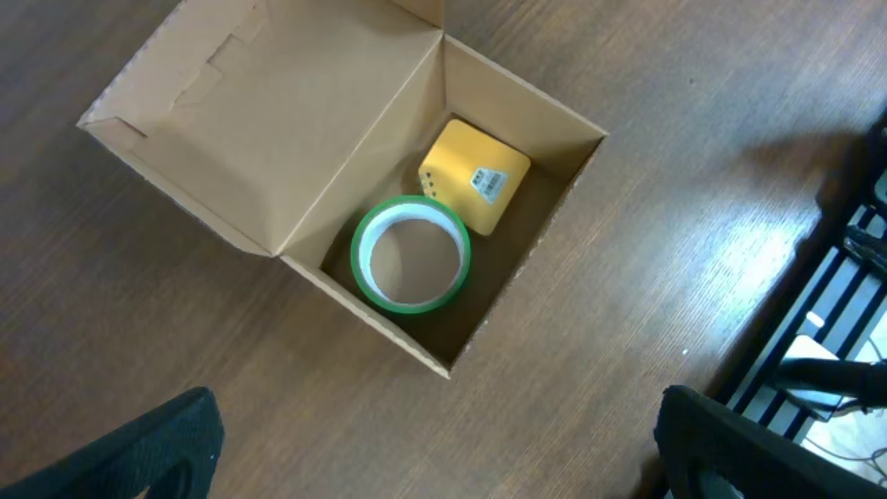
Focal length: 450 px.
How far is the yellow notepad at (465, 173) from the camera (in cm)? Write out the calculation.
Real size ≈ 7.9 cm
Edge pixels: (430, 152), (510, 199)
Apparent size = √((510 − 430)² + (199 − 152)²) = 93 px
Distance from the camera = focal length × real size / apparent size = 450 × 7.9 / 93 = 38.2 cm
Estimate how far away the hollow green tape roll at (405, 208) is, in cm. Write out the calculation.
Real size ≈ 8.9 cm
Edge pixels: (351, 255), (470, 255)
Apparent size = 470 − 351 = 119 px
Distance from the camera = focal length × real size / apparent size = 450 × 8.9 / 119 = 33.7 cm
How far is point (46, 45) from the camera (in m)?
0.42
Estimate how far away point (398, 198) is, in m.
0.34
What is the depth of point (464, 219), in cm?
37.5
